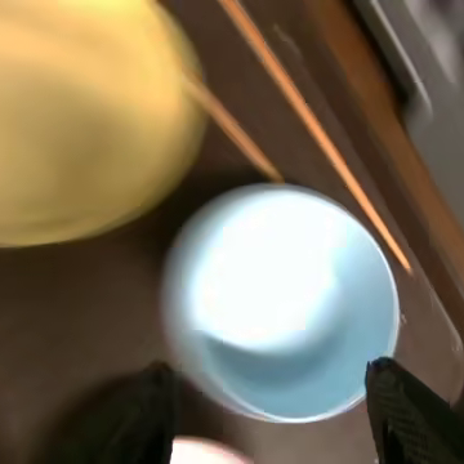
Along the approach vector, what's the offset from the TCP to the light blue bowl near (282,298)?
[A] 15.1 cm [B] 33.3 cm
A
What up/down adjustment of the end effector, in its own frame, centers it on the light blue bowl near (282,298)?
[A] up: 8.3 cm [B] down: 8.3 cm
B
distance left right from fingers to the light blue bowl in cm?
right: 1.0 cm
